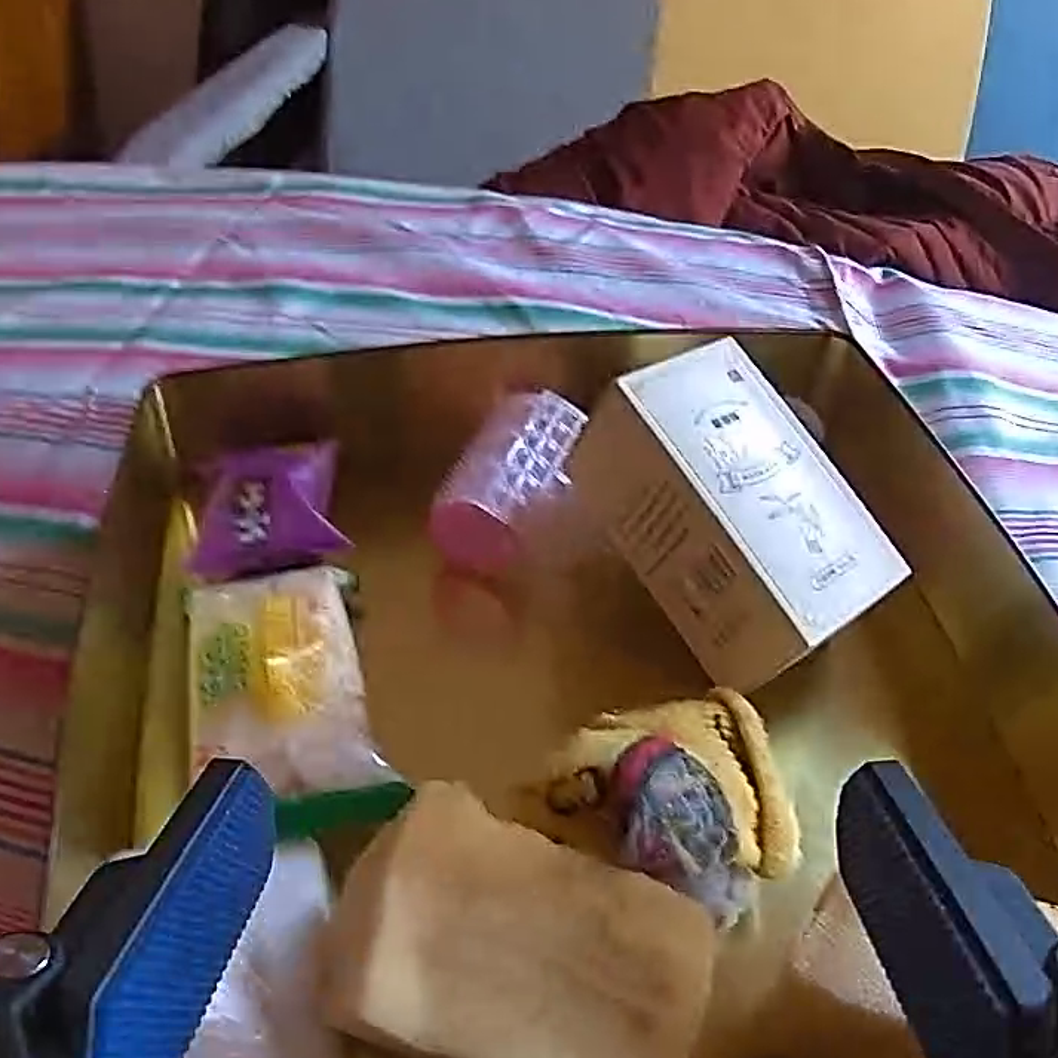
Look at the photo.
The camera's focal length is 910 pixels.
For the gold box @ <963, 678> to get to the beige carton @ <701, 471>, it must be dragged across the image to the left.
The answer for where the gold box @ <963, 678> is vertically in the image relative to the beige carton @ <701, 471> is down.
